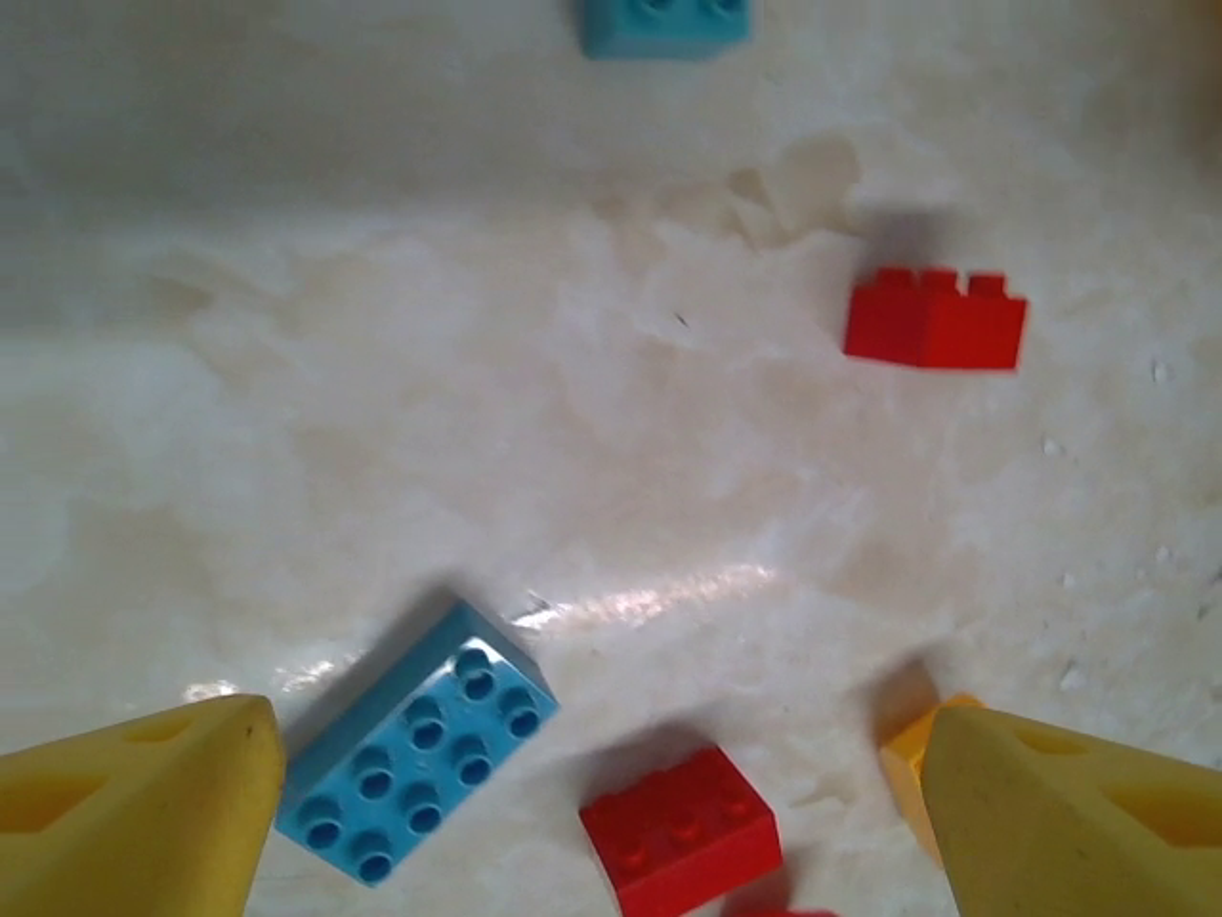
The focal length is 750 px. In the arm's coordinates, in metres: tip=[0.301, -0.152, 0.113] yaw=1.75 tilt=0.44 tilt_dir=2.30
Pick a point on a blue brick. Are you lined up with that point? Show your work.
Blue brick: at (417, 742)
Going straight down, the gripper lands at: (452, 516)
Gap right in the image ~ -0.014 m
Gap up in the image ~ -0.047 m
Image right, in the arm's axes = (cos(yaw), sin(yaw)) = (cos(1.75), sin(1.75)) = (-0.178, 0.984)
Image up, in the arm's axes = (-sin(yaw), cos(yaw)) = (-0.984, -0.178)
Move = gap right * image right + gap up * image up = -0.014 * (-0.178, 0.984) + (-0.047) * (-0.984, -0.178) = (0.049, -0.005) m
Goal = tip + move = (0.301, -0.152) + (0.049, -0.005) = (0.350, -0.157) m
Length of the move = sqrt(0.049**2 + (-0.005)**2) = 0.049 m
Lined up (within 0.02 m)? 0.049 >= 0.02, so no
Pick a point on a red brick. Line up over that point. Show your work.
Red brick: at (678, 824)
Going straight down, the gripper lands at: (452, 516)
Gap right in the image ~ 0.053 m
Gap up in the image ~ -0.086 m
Image right, in the arm's axes = (cos(yaw), sin(yaw)) = (cos(1.75), sin(1.75)) = (-0.178, 0.984)
Image up, in the arm's axes = (-sin(yaw), cos(yaw)) = (-0.984, -0.178)
Move = gap right * image right + gap up * image up = 0.053 * (-0.178, 0.984) + (-0.086) * (-0.984, -0.178) = (0.075, 0.067) m
Goal = tip + move = (0.301, -0.152) + (0.075, 0.067) = (0.376, -0.085) m
Length of the move = sqrt(0.075**2 + 0.067**2) = 0.101 m
Lined up before moving (within 0.02 m)? 0.101 >= 0.02, so no
